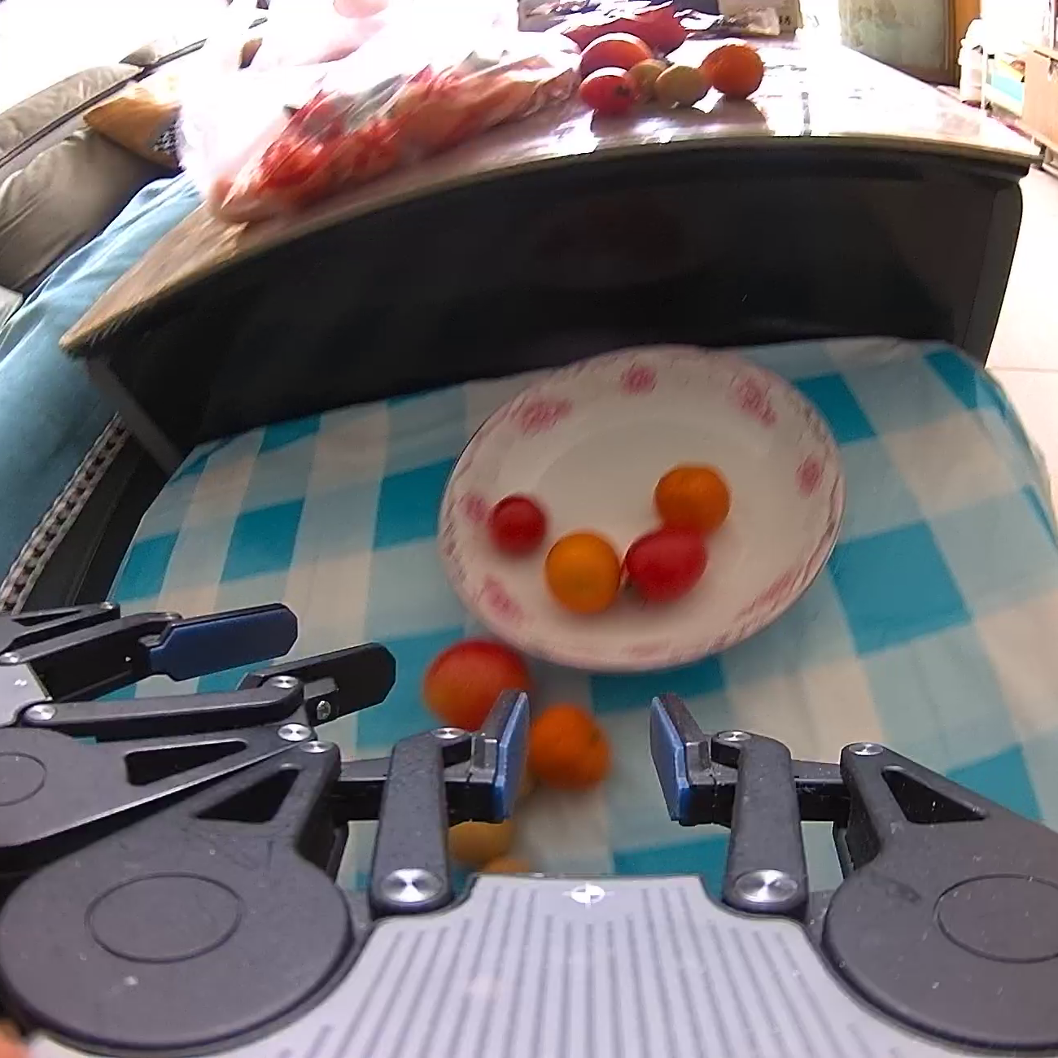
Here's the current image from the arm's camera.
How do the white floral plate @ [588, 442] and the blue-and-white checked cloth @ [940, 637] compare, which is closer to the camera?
The blue-and-white checked cloth
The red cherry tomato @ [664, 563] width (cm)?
3.2 cm
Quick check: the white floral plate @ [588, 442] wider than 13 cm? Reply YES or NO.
YES
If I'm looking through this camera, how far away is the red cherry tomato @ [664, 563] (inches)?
9.3 in
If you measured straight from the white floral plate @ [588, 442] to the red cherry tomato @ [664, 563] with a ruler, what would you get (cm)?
10.3 cm
